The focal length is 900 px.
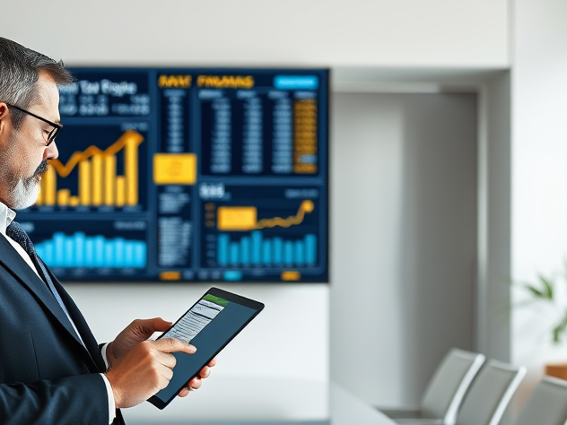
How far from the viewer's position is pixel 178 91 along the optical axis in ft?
17.8

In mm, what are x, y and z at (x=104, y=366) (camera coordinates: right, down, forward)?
(-331, 285, 1632)

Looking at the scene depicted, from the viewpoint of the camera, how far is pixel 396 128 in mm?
6370

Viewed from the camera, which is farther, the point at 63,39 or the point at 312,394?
the point at 63,39

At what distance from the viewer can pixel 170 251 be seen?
536cm

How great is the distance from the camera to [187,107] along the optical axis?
5.42m

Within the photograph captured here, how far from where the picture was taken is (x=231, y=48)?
5.59 meters

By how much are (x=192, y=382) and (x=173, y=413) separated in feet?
3.77

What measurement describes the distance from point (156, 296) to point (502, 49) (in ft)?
8.78

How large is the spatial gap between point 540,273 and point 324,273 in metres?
1.41

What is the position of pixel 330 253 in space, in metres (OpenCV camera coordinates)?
(0.28, 0.25, 5.42)

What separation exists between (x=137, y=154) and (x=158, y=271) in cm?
71

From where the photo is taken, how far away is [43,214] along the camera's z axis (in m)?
5.26

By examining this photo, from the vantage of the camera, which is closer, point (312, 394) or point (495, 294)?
point (312, 394)

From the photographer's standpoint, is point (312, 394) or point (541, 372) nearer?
point (312, 394)

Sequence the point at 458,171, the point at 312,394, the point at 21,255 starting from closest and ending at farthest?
the point at 21,255, the point at 312,394, the point at 458,171

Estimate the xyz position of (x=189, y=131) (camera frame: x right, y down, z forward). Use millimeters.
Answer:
(-568, -491, 5418)

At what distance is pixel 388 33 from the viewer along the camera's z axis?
224 inches

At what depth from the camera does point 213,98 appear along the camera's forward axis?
17.9 ft

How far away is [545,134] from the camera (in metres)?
5.83

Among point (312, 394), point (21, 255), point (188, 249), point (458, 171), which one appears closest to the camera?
point (21, 255)

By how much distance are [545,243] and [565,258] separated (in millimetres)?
157

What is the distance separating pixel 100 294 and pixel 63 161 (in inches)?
33.3
